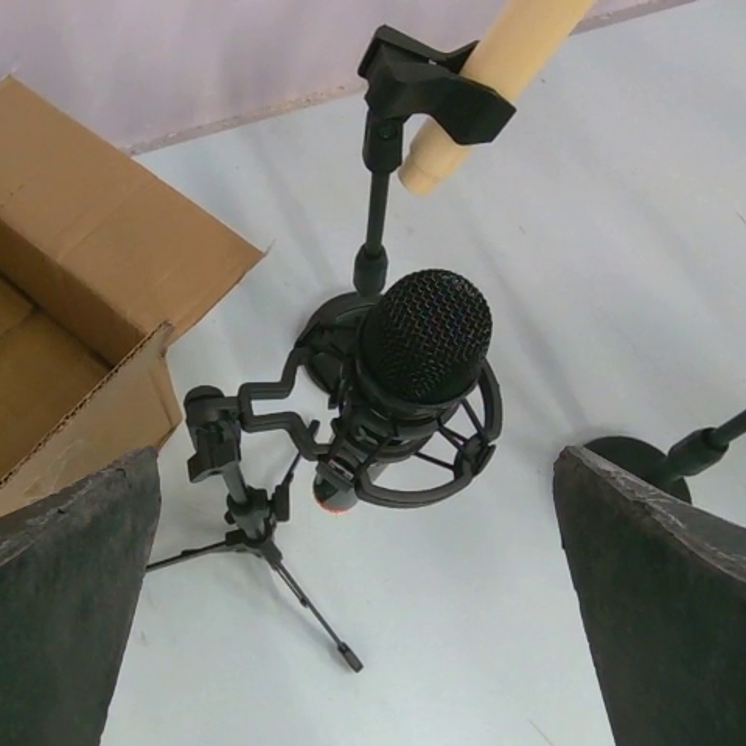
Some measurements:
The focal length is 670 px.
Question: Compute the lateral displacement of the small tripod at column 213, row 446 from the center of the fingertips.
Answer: Compared with the fingertips, the small tripod at column 213, row 446 sits off to the side by 2.2 inches to the left.

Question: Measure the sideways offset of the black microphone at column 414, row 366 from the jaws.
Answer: I need to move sideways to line up with the black microphone at column 414, row 366, and the move is 0.8 inches to the right.

